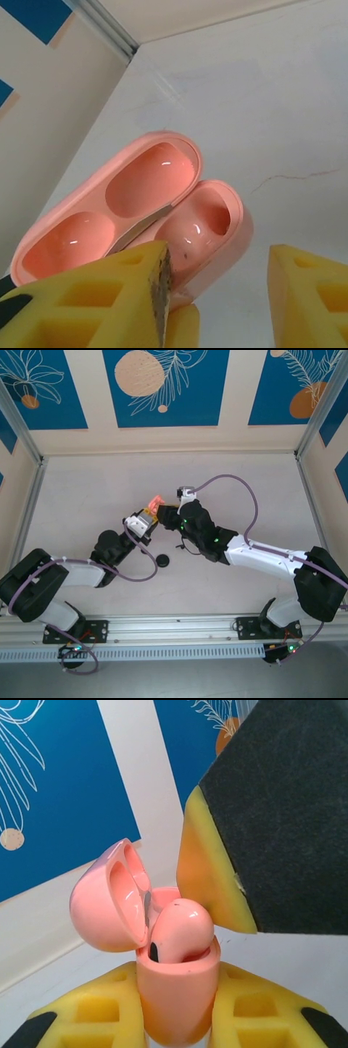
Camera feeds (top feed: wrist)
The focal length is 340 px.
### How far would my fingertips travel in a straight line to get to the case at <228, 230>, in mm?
Roughly 9 mm.

